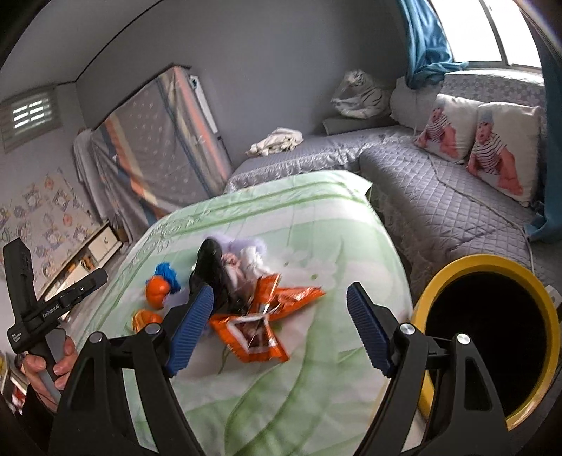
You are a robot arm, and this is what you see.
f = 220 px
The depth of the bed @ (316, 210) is 17.9 inches.
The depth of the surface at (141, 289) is 16.4 inches.
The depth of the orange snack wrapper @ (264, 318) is 8.7 inches.
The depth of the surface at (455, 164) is 28.7 inches.
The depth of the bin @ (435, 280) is 9.0 inches.
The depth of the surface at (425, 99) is 43.3 inches.
